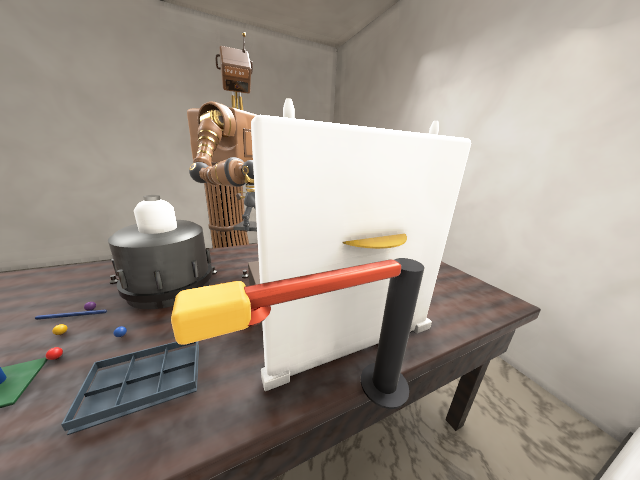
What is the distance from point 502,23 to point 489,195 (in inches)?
39.39

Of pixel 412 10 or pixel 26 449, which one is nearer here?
pixel 26 449

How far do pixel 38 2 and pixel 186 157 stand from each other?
1.468m

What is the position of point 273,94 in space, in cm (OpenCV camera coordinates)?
(-57.4, -179.5, 278.2)

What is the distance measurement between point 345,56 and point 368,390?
3.456 meters

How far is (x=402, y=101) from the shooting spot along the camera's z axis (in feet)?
6.771

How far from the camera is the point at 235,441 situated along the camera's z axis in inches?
16.28

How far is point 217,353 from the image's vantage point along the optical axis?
0.591 metres

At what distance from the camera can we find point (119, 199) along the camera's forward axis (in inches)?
98.37

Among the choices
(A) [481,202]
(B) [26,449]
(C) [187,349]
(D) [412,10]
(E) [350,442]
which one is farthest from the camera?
(D) [412,10]

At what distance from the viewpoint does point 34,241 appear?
2.325m

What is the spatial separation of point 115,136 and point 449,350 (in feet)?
10.772

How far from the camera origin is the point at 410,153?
460mm

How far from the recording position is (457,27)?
156.4 centimetres

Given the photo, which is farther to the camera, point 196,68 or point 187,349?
point 196,68

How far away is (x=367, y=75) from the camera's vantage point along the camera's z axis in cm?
245.3

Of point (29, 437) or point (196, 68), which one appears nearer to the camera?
point (29, 437)

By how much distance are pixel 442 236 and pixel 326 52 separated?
3.301 m

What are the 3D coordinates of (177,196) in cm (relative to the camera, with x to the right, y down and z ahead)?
(-171.8, -52.5, 271.9)

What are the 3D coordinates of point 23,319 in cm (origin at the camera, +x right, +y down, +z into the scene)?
(-88.7, 23.8, 67.4)

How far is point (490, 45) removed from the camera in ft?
4.597

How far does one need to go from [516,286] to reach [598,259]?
39.5 cm

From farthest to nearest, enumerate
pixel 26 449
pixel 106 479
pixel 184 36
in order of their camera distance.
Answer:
pixel 184 36 → pixel 26 449 → pixel 106 479
